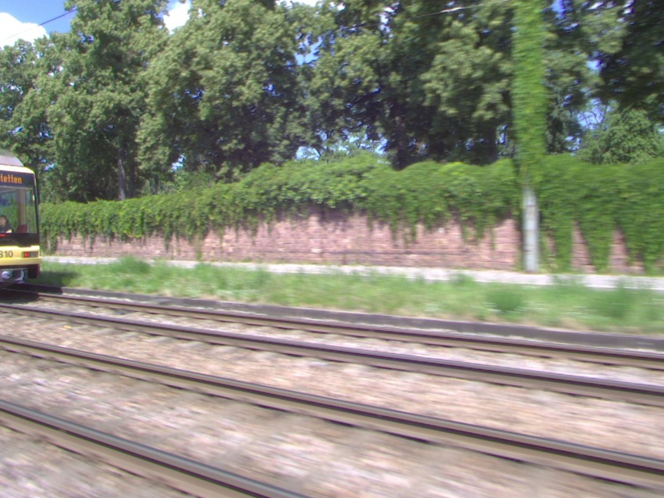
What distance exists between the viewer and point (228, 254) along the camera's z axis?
21.0 meters

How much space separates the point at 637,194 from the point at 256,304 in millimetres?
9435

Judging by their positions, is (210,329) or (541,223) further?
(541,223)

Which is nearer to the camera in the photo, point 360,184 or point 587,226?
point 587,226

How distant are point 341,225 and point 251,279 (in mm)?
6485

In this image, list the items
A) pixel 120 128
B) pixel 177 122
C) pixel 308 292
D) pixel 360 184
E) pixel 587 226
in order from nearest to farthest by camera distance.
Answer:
pixel 308 292 → pixel 587 226 → pixel 360 184 → pixel 177 122 → pixel 120 128

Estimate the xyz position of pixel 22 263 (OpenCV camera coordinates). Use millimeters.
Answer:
(-6914, 319, 11574)

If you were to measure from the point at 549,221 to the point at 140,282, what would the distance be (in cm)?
1059

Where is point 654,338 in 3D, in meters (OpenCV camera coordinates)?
(4.00, 1.06, 6.54)

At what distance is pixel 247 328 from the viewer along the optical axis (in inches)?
338

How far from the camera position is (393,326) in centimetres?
821

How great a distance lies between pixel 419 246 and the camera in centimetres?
1622

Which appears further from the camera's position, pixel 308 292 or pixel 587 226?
pixel 587 226

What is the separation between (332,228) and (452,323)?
1069 cm

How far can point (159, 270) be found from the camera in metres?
13.4

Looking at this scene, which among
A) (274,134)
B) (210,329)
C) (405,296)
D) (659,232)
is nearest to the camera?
(210,329)

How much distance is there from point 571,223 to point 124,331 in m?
11.0

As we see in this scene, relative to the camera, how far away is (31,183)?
12.4 meters

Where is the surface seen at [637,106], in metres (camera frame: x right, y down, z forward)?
(11.78, -5.29, 20.01)

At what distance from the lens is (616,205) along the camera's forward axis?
12.9m

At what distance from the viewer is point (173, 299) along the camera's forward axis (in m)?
11.0

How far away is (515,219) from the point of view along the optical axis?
47.1 feet

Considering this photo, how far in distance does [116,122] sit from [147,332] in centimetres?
2771
